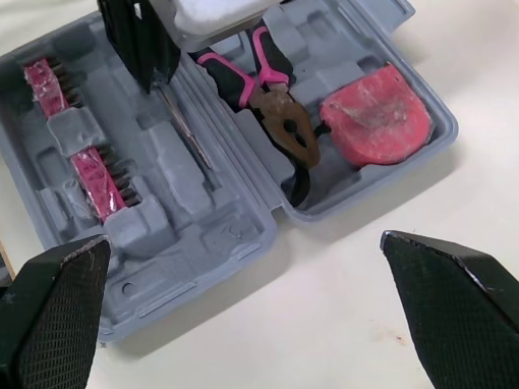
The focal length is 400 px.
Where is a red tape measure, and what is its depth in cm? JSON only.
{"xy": [376, 112], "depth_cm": 23.7}
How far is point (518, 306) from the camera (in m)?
0.063
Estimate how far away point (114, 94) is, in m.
0.265
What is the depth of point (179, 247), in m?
0.227
